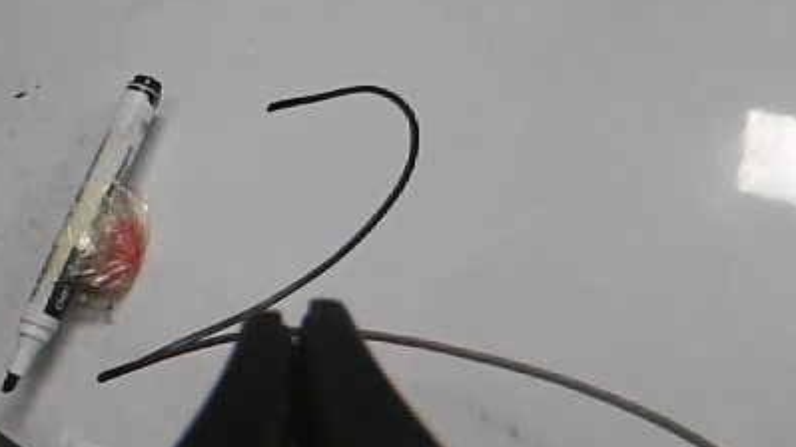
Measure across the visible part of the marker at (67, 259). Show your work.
True size ~ 13.7 cm
Endpoints: (6, 392), (152, 77)
Size in pixels = sqrt((152 - 6)**2 + (392 - 77)**2) = 347 px
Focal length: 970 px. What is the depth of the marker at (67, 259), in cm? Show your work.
Distance from the camera = focal length * true size / size in pixels = 970 * 13.7 / 347 = 38.3 cm
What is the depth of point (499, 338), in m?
0.327
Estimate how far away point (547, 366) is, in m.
0.316
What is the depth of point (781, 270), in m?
0.304
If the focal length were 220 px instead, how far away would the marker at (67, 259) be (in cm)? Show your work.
Distance from the camera = focal length * true size / size in pixels = 220 * 13.7 / 347 = 8.7 cm
